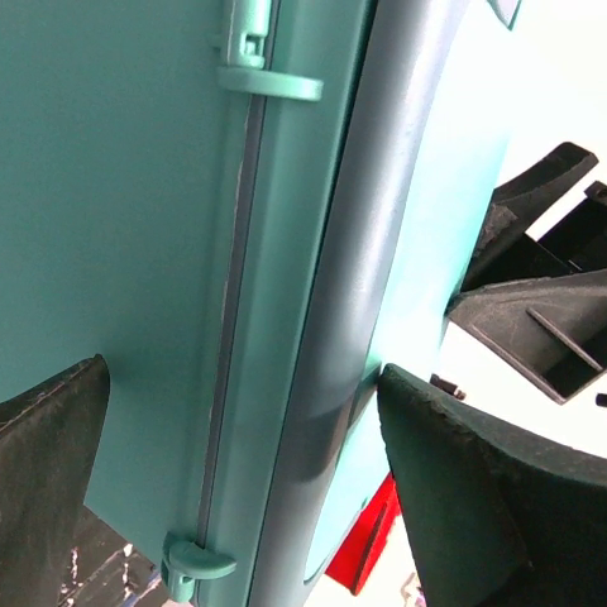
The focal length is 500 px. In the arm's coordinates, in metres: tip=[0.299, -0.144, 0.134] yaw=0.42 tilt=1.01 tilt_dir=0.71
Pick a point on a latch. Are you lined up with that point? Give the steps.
Latch: pixel (187, 563)
Where the gripper would land if lowered vertically: (239, 369)
Offset right in the picture ≈ -0.041 m
Offset up in the picture ≈ -0.040 m
Picture right, in the arm's axes = (cos(yaw), sin(yaw)) = (cos(0.42), sin(0.42)) = (0.913, 0.408)
Picture up, in the arm's axes = (-sin(yaw), cos(yaw)) = (-0.408, 0.913)
Move = offset right × picture right + offset up × picture up = -0.041 × (0.913, 0.408) + (-0.040) × (-0.408, 0.913) = (-0.021, -0.053) m
Goal = tip + move = (0.299, -0.144) + (-0.021, -0.053) = (0.278, -0.197) m
Distance to move = √((-0.021)² + (-0.053)²) = 0.057 m
Lined up (within 0.02 m)? 0.057 ≥ 0.02, so no
